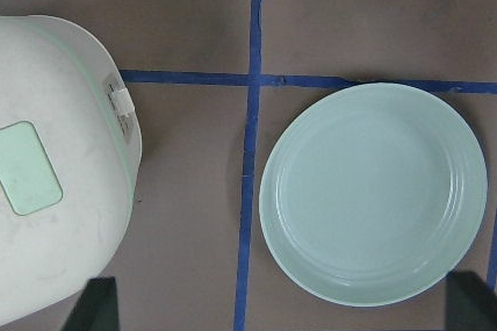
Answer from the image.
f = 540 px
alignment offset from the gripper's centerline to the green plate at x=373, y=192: Right by 0.107 m and down by 0.062 m
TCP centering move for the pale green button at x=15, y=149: Left by 0.122 m and up by 0.020 m
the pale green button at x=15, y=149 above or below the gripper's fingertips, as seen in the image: Above
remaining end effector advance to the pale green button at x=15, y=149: 0.106 m
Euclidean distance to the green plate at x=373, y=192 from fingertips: 0.338 m
